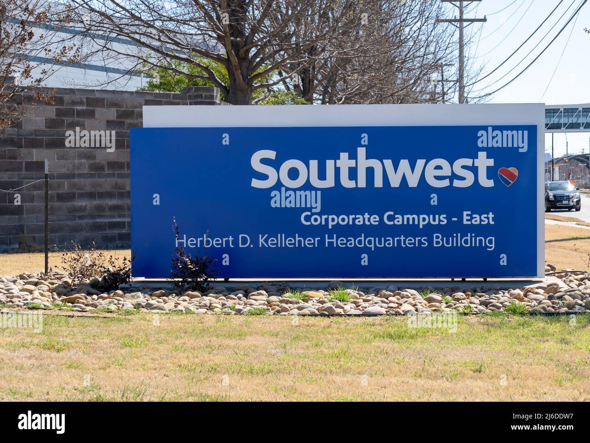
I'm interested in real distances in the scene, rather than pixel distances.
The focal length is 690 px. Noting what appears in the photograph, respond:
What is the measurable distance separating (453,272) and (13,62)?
31.8 ft

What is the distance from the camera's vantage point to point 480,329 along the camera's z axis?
7.85m

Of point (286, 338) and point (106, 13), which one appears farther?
point (106, 13)

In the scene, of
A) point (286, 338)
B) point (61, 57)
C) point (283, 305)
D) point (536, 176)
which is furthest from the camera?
point (61, 57)

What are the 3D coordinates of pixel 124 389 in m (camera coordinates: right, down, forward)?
(-1.30, 1.28, 5.26)

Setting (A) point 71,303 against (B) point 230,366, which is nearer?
(B) point 230,366

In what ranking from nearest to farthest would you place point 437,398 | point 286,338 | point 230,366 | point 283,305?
point 437,398, point 230,366, point 286,338, point 283,305

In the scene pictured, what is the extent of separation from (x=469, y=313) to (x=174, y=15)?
522 inches

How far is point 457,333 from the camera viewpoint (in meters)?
7.64

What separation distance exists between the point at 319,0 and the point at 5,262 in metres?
11.3

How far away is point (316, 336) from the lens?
24.7 feet

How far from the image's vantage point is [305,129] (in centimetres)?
1148

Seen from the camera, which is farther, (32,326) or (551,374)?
(32,326)

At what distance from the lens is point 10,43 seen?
1289cm

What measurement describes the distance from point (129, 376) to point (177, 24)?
1537cm

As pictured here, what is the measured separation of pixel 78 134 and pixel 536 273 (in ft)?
38.0

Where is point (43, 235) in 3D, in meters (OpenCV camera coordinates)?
(-6.19, 0.34, 17.01)

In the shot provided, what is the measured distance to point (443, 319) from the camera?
8.40m

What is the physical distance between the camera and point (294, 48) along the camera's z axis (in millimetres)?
19750

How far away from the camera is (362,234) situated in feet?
37.6

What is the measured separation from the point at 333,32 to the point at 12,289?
42.2ft

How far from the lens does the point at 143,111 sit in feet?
37.4

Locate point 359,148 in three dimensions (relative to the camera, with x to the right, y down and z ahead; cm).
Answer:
(106, -121, 1141)
